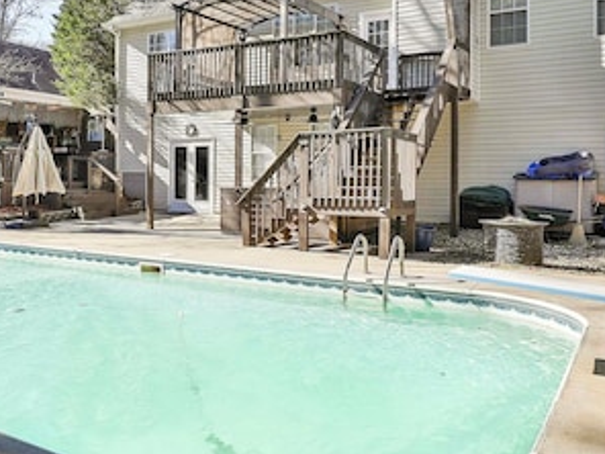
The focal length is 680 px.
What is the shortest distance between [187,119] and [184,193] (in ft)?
6.38

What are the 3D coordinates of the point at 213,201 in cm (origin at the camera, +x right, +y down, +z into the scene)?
(-229, -67, 1705)

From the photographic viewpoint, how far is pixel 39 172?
1467 centimetres

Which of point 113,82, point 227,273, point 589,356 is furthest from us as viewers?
point 113,82

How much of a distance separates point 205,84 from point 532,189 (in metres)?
6.48

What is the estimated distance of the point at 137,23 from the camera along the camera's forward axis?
17.5 m

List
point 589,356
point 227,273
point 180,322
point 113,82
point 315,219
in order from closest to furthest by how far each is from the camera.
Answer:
point 589,356 < point 180,322 < point 227,273 < point 315,219 < point 113,82

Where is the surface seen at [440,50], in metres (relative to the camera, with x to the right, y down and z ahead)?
(2.68, -3.54, 13.74)

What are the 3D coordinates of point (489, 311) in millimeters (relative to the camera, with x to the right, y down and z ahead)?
(1850, 834, 7317)

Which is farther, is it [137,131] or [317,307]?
[137,131]

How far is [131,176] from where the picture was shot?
18133 millimetres

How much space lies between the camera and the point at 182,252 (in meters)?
10.0

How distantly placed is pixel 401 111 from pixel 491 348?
753cm

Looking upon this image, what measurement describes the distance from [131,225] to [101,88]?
395 inches

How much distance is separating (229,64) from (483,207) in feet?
18.4

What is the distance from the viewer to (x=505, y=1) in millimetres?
13772

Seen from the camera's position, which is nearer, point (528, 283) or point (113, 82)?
point (528, 283)

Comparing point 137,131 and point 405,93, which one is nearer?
point 405,93

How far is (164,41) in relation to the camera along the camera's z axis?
57.8 ft

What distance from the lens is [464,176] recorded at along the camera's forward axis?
46.5ft

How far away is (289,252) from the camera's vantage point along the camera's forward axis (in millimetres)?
10257

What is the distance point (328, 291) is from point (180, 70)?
726 centimetres

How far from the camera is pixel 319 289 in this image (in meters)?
8.13
